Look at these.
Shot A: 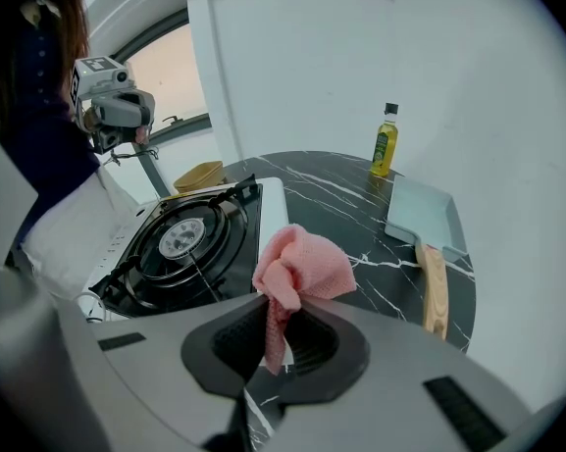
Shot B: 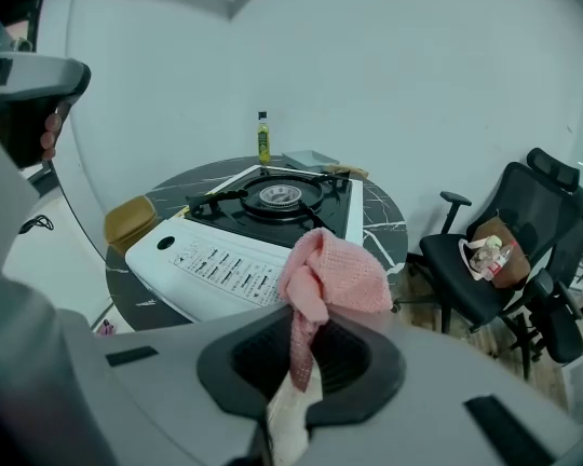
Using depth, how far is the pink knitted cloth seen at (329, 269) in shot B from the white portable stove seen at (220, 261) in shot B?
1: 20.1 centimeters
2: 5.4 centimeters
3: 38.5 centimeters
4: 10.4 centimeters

4

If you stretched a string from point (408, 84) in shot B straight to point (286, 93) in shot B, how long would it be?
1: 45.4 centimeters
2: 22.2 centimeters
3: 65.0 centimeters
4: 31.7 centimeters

3

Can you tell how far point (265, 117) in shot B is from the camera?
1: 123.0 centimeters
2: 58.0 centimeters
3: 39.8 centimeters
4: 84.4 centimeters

2

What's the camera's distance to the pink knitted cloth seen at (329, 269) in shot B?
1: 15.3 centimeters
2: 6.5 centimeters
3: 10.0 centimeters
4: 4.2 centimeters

3

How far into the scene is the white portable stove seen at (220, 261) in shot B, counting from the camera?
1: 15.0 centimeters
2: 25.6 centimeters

1

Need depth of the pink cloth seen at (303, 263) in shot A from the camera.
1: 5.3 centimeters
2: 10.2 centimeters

2

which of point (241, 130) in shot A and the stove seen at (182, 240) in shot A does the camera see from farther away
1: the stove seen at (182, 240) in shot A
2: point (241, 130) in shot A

2

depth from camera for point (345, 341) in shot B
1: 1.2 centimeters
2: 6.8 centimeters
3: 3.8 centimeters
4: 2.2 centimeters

2

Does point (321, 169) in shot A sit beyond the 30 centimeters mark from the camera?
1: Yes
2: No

1

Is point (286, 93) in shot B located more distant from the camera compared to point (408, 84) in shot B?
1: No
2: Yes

2

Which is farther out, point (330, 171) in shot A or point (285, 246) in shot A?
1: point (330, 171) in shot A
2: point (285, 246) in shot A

1

